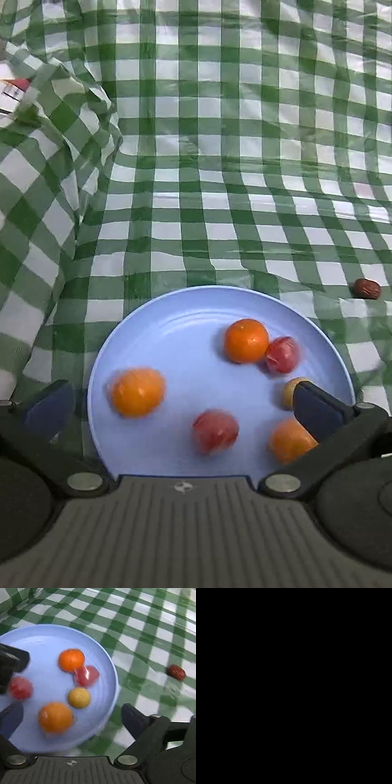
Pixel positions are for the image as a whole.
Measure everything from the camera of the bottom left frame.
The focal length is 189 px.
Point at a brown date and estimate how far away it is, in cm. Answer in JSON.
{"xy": [176, 672], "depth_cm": 26.6}
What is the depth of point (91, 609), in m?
0.374
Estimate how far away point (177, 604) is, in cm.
39.7
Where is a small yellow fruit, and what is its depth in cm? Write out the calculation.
Pixel: (79, 698)
Edges: (67, 698), (90, 698)
Apparent size = 90 − 67 = 23 px
True size ≈ 2.8 cm
Distance = focal length × true size ÷ apparent size = 189 × 2.8 ÷ 23 = 23.0 cm
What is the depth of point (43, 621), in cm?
34.0
